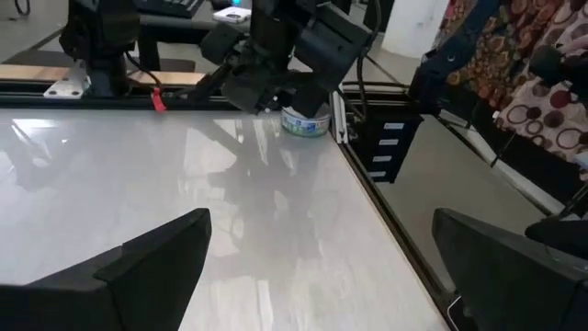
Would you say the black frame rail at <365, 176> lies more than 85cm from where the camera is?
Answer: No.
Would you say pixel <367, 314> lies more than 60cm from where the camera is?
Answer: No.
Would you say pixel <380, 316> lies more than 40cm from where the camera is?
Answer: No.
Would you say pixel <65, 114> lies more than 110cm from where the camera is?
Answer: No.
Would you say pixel <224, 188> lies more than 20cm from where the camera is?
Answer: Yes.
Would you say pixel <135, 261> lies more than 10cm from where the camera is?
Answer: No.
